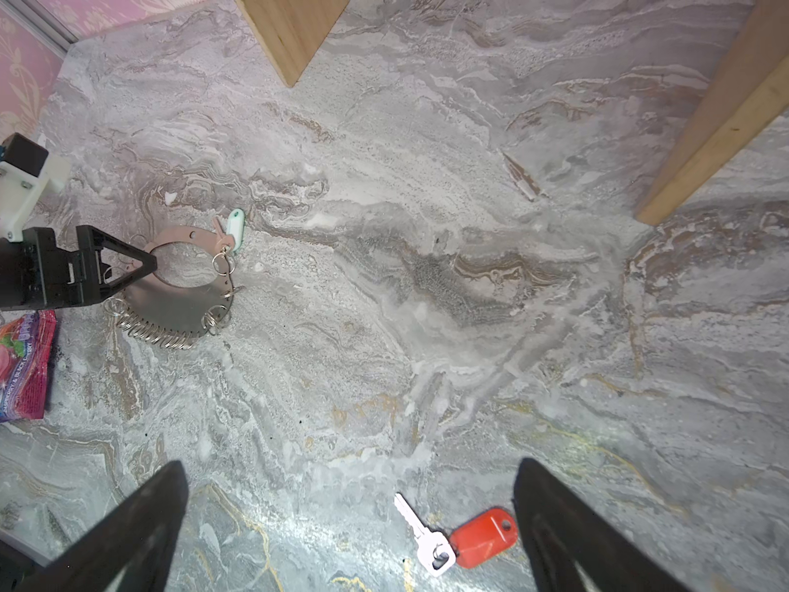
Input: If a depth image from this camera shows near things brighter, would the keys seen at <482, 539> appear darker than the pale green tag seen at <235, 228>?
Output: no
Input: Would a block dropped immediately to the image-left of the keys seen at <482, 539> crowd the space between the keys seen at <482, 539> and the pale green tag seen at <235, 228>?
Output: yes
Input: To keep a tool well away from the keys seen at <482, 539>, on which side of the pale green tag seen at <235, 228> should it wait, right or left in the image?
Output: left
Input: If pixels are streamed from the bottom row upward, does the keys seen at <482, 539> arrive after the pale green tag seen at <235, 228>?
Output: no
